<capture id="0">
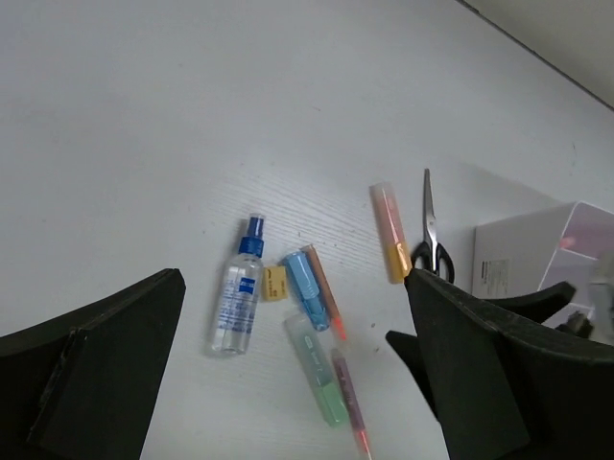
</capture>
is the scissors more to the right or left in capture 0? Right
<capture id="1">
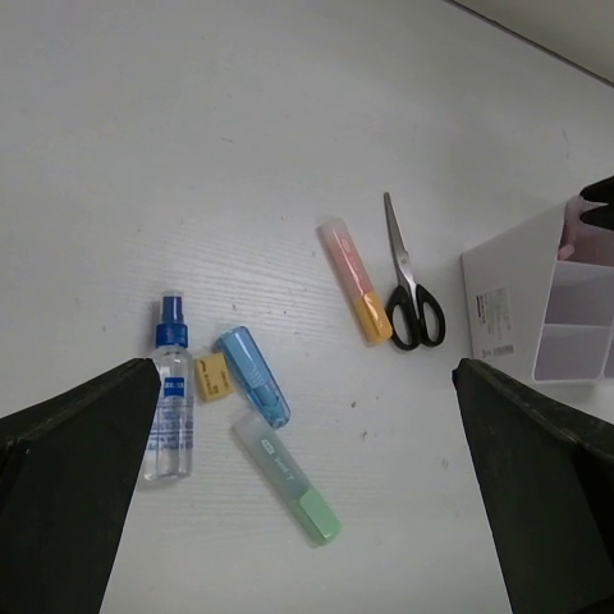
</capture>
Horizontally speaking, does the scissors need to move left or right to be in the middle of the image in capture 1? Left
